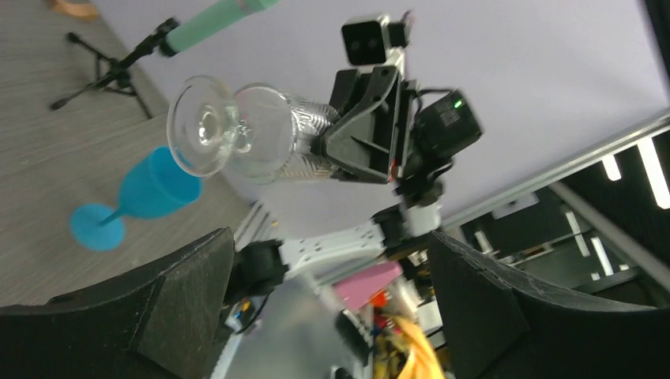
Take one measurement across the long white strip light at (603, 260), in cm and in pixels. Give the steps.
Real size ≈ 41.8 cm
Edge pixels: (594, 237), (610, 275)
Size in the image = √((610 − 594)² + (275 − 237)²) = 41 px
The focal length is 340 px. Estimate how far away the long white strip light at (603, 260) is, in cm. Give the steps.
Depth = focal length × real size ÷ size in the image = 340 × 41.8 ÷ 41 = 346.6 cm
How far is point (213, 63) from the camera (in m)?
0.776
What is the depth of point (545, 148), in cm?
79.2
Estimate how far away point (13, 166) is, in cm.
43.8
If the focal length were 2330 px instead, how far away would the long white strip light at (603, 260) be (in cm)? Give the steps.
Depth = focal length × real size ÷ size in the image = 2330 × 41.8 ÷ 41 = 2375.5 cm
